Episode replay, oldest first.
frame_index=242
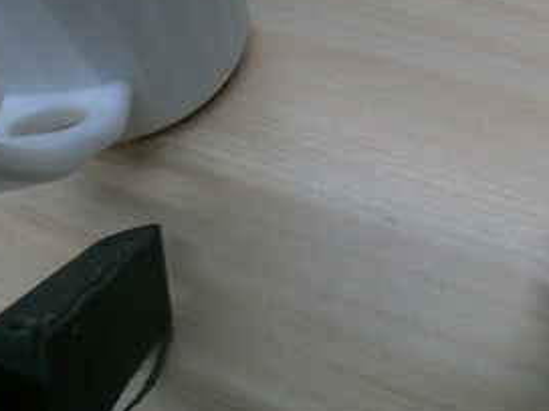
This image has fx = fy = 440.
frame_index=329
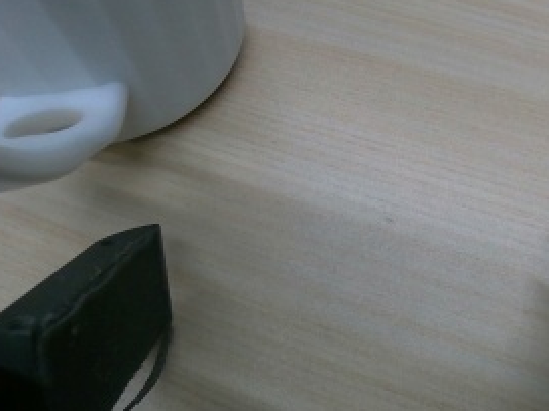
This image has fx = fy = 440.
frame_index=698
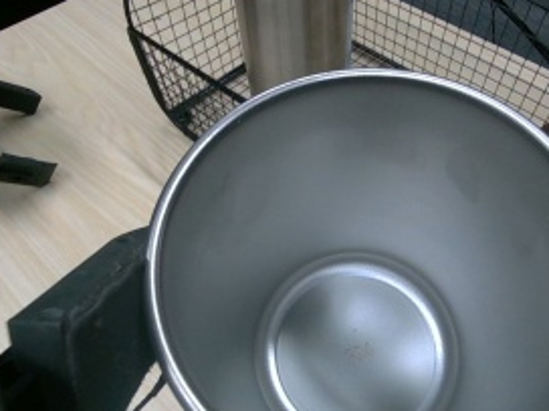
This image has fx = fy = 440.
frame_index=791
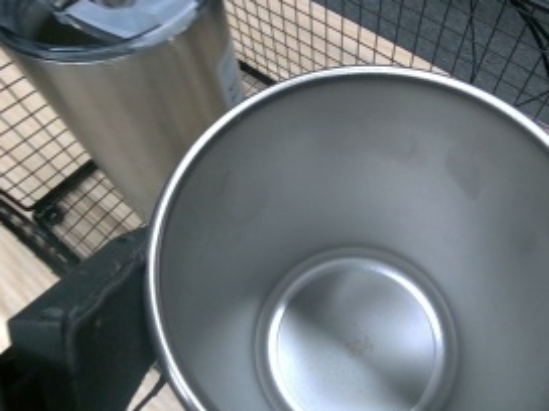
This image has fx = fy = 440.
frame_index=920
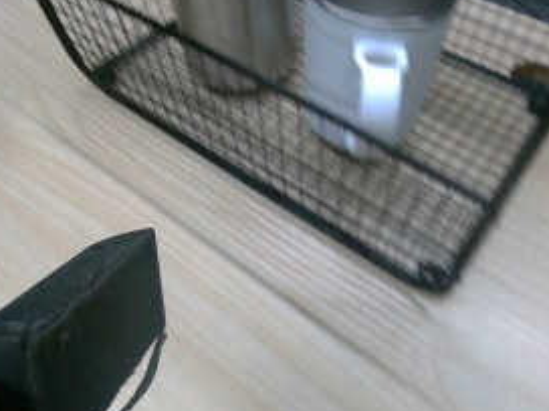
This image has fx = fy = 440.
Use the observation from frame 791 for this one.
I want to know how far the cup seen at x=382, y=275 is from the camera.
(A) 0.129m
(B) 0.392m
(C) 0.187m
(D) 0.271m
A
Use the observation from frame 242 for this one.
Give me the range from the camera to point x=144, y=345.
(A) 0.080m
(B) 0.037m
A
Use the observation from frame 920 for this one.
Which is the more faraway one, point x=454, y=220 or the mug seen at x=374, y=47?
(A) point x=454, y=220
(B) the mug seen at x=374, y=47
A
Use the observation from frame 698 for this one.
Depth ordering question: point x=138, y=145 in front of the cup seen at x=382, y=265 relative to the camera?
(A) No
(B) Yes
A
